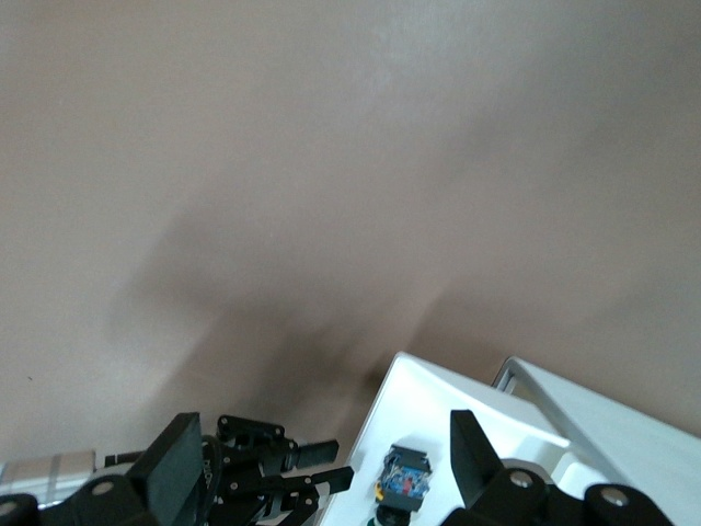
The button seen at (x=404, y=480) is at a depth of 34.2 cm.
The estimated depth of the point at (x=312, y=94) from the camera is 38.7 cm.
Taking depth into account, the button seen at (x=404, y=480) and the point at (x=341, y=500) are 7.0 cm apart.
